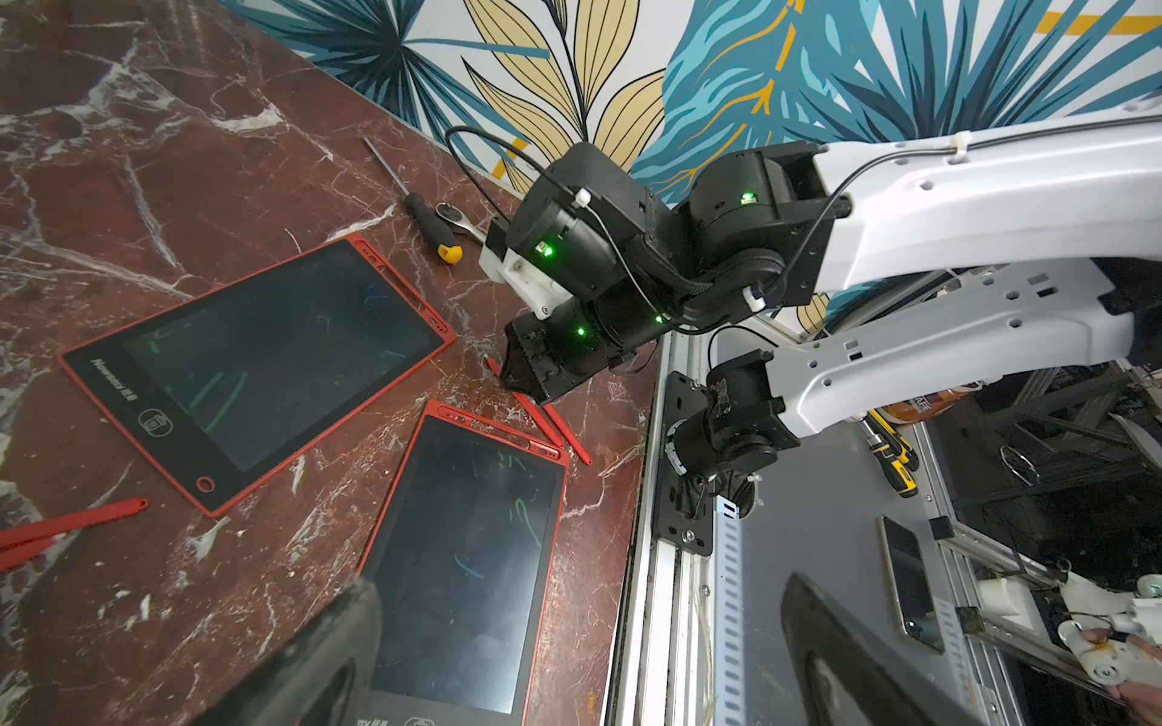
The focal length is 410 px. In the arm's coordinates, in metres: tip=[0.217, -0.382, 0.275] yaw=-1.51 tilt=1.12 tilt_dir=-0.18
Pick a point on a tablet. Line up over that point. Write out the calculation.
Tablet: pixel (236, 376)
Where the gripper would land: (413, 634)
Gap right in the image ≈ -0.161 m
Gap up in the image ≈ 0.151 m
Image right, in the arm's axes = (cos(yaw), sin(yaw)) = (cos(-1.51), sin(-1.51)) = (0.061, -0.998)
Image up, in the arm's axes = (-sin(yaw), cos(yaw)) = (0.998, 0.061)
Move = gap right × image right + gap up × image up = -0.161 × (0.061, -0.998) + 0.151 × (0.998, 0.061) = (0.141, 0.170) m
Target = tip + move = (0.217, -0.382) + (0.141, 0.170) = (0.358, -0.212) m
Distance to move = √(0.141² + 0.170²) = 0.221 m
Lined up to begin with (within 0.02 m)? 0.221 ≥ 0.02, so no
